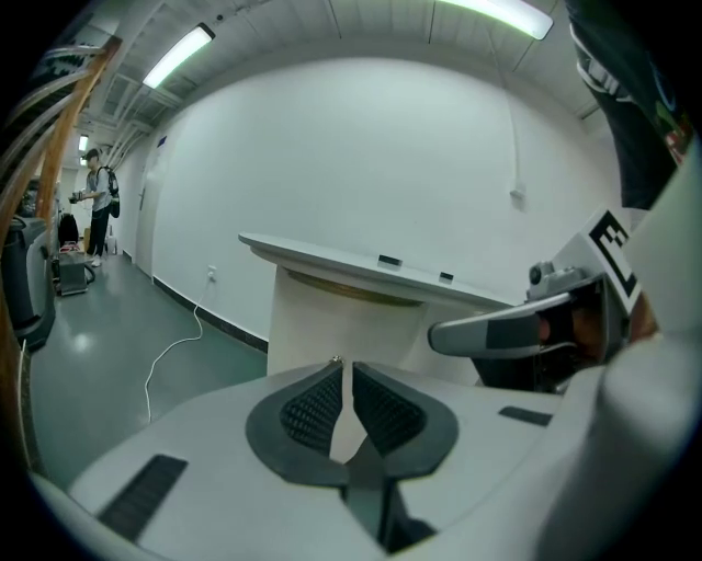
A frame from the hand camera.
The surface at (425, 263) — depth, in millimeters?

771mm

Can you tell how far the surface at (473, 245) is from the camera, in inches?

28.0in

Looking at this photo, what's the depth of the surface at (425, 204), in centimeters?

72.8cm

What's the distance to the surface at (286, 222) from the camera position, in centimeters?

87.5cm

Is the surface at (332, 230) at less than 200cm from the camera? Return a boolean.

true

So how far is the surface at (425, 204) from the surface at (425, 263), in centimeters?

29.4cm

